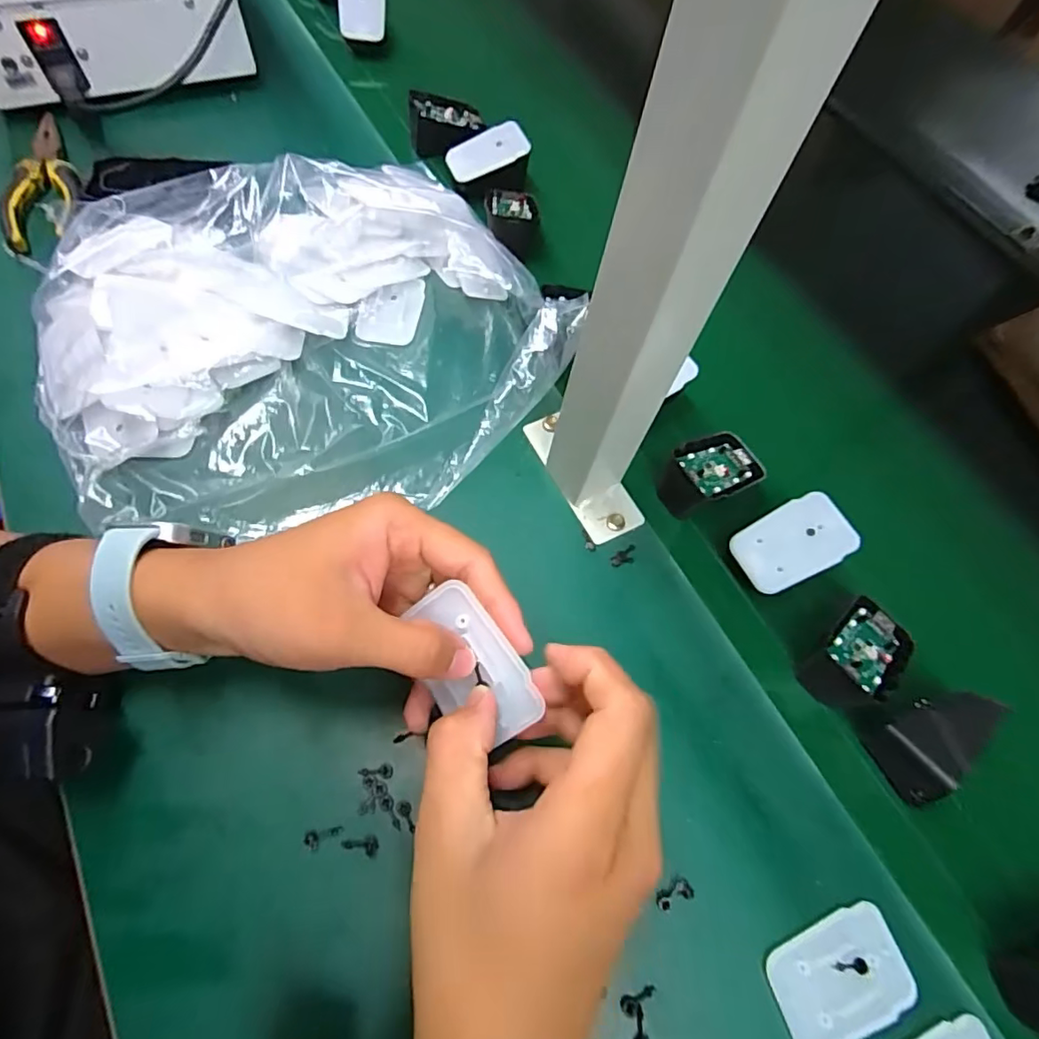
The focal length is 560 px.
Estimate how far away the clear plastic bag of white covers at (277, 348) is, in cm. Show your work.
Endpoints: (31, 313), (587, 313)
Real span: about 37.6 cm
Apparent span = 587 - 31 = 556 px
Depth = focal length * real span / apparent span = 560 * 37.6 / 556 = 37.9 cm
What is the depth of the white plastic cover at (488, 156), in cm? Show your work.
Endpoints: (449, 171), (525, 134)
Real span: about 7.2 cm
Apparent span = sqrt((525 - 449)^2 + (171 - 134)^2) = 85 px
Depth = focal length * real span / apparent span = 560 * 7.2 / 85 = 47.4 cm
